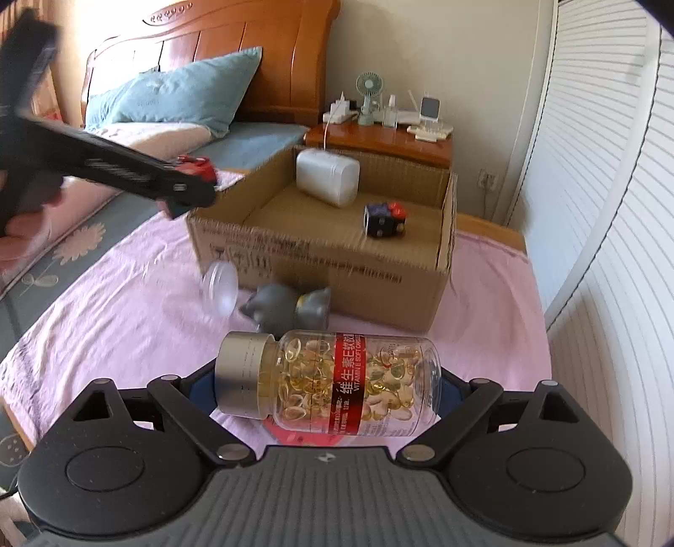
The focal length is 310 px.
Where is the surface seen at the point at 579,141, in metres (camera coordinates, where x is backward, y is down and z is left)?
(-0.548, -0.382, -0.649)

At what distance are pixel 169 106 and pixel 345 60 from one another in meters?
0.71

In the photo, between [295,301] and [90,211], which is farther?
[90,211]

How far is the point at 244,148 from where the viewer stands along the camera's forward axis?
2.876 feet

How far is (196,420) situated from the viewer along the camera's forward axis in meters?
0.07

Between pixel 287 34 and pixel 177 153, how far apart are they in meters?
0.63

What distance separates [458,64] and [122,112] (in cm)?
138.0

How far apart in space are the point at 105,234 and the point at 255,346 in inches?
25.17

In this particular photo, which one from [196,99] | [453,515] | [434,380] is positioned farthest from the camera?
[196,99]

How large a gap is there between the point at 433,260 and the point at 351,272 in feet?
0.40

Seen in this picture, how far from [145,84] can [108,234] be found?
2.990 ft

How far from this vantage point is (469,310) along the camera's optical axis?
12.01 inches

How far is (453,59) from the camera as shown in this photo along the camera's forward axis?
894 mm

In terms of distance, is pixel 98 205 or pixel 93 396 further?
pixel 98 205

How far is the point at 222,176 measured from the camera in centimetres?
53.7

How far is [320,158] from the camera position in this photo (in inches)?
15.80

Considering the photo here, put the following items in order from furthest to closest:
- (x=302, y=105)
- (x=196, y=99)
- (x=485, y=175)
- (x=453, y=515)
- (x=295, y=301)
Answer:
(x=485, y=175), (x=302, y=105), (x=196, y=99), (x=295, y=301), (x=453, y=515)

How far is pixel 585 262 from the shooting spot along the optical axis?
453mm

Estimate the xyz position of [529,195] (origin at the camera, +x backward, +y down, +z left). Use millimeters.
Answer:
(-959, -346, -746)

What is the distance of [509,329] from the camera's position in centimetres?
28.3

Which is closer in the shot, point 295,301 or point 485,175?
point 295,301

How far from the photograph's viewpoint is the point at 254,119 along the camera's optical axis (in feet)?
3.64

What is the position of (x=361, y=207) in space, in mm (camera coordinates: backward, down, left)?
(-426, -113, -46)
